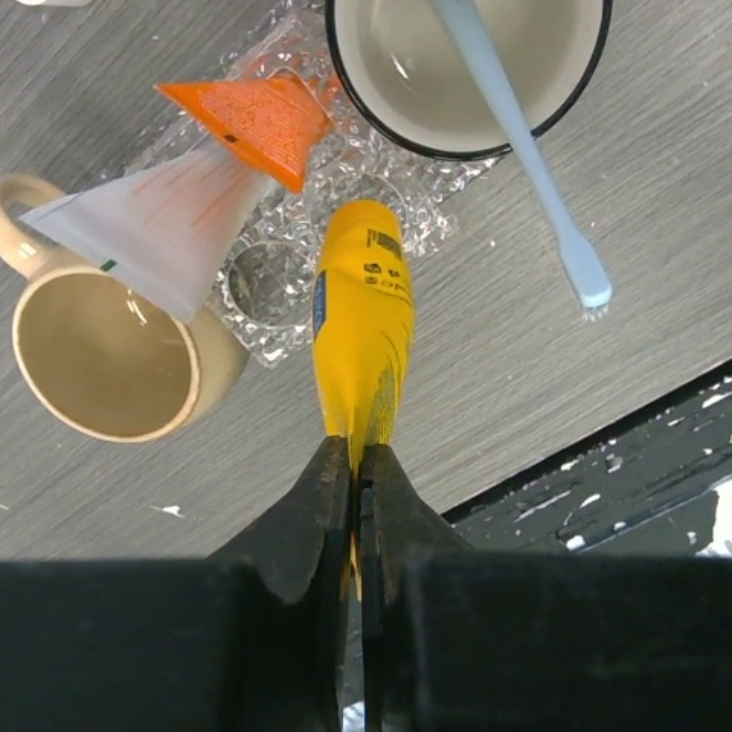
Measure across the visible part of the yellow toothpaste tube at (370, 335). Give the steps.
Actual size ≈ 2.8 cm
Opposite edges: (315, 334), (414, 337)
Apparent size = √((414 - 315)² + (337 - 334)²) = 99 px
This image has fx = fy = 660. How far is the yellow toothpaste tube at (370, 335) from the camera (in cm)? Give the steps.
Depth = focal length · actual size / apparent size = 660 · 2.8 / 99 = 18.7 cm
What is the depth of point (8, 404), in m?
0.413
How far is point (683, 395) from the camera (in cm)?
36.7
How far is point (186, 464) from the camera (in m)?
0.421
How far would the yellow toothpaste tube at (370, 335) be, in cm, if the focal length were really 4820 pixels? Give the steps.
Depth = focal length · actual size / apparent size = 4820 · 2.8 / 99 = 136.3 cm
